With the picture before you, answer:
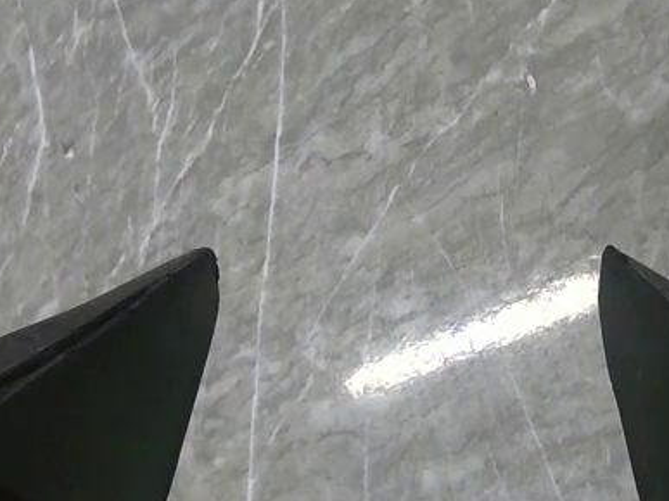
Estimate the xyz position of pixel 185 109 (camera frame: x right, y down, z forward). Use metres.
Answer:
(-0.095, -0.092, 0.448)

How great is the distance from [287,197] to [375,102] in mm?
74

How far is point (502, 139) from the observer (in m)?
0.30

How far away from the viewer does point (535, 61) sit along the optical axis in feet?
0.97

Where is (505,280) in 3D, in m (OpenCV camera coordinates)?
(0.075, 0.013, 0.295)

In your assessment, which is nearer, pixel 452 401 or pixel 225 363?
pixel 452 401

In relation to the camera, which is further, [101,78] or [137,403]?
[101,78]

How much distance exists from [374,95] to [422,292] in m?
0.11

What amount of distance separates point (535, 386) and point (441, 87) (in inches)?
5.79

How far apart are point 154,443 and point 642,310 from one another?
0.09 m

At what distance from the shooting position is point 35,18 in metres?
0.59

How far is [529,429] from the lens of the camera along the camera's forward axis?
282 millimetres

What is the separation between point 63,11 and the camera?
0.56 meters

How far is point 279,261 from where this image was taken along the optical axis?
38.2 centimetres

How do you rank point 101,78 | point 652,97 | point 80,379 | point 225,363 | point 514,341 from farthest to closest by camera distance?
point 101,78, point 225,363, point 514,341, point 652,97, point 80,379

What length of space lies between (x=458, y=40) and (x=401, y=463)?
203 millimetres

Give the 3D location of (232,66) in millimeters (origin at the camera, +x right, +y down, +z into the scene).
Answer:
(-63, -115, 424)

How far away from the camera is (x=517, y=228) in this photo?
11.53 inches

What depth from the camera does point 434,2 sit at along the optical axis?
33.3cm

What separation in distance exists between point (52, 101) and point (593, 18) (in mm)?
430

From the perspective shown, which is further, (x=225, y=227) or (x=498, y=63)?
(x=225, y=227)

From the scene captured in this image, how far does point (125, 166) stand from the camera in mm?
482

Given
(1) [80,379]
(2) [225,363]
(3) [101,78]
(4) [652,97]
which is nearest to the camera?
(1) [80,379]
